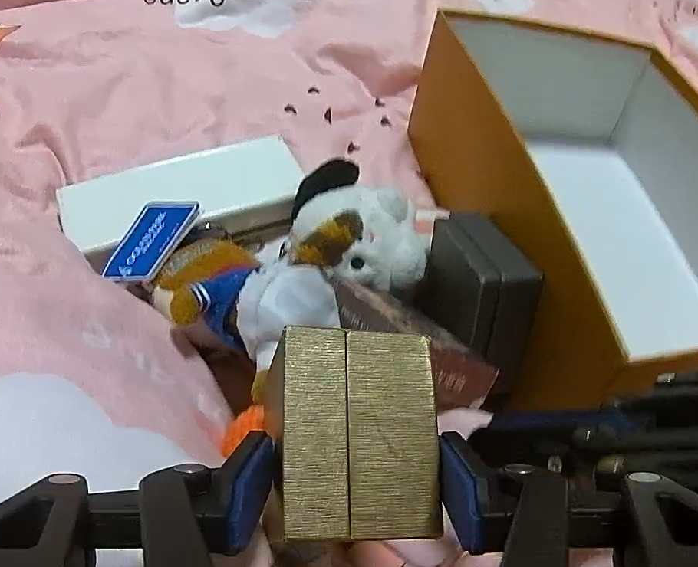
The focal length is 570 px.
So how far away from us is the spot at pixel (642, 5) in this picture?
79.3 centimetres

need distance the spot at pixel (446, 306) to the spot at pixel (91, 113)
27.9 centimetres

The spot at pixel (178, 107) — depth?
40.4 centimetres

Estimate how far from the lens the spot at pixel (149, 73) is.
41.5 centimetres

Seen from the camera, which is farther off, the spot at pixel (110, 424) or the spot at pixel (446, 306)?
The spot at pixel (446, 306)

